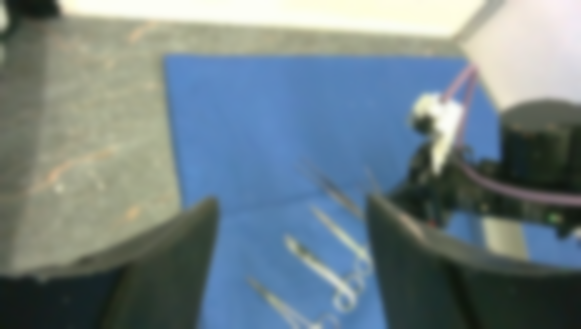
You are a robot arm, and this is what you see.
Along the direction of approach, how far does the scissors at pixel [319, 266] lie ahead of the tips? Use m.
Approx. 0.077 m
